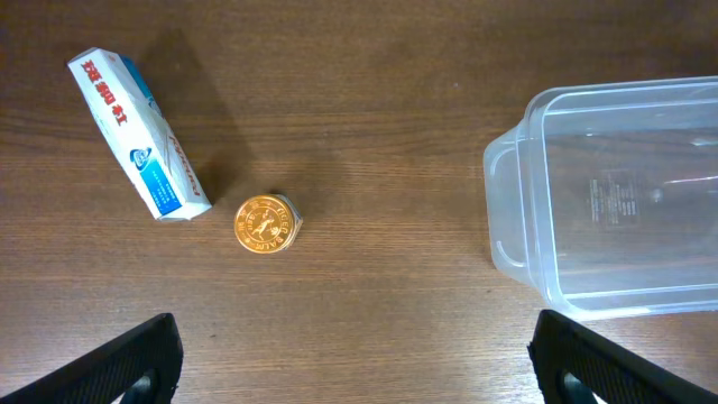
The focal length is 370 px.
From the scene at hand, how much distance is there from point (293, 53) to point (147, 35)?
0.390ft

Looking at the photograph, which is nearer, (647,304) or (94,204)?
(647,304)

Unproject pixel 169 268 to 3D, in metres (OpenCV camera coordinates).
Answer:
(-0.150, 0.051, 0.284)

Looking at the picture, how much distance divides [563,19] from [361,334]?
0.319 metres

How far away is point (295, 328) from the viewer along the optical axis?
288 millimetres

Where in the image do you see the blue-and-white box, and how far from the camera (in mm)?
[139, 134], 241 mm

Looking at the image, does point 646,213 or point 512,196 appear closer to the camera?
point 512,196

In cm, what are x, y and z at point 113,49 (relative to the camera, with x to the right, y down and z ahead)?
(-20.0, -12.4, 29.1)

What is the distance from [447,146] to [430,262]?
9.6 centimetres

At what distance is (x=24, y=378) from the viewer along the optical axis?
274 millimetres

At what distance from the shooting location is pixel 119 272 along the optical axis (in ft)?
0.926

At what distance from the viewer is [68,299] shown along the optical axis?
0.279 m

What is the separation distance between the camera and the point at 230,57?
296 millimetres

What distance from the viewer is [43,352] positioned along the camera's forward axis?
276 mm

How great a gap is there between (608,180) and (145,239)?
384mm

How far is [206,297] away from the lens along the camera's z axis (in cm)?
28.5

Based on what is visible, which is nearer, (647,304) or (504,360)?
(647,304)

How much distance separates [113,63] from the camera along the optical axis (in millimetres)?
244
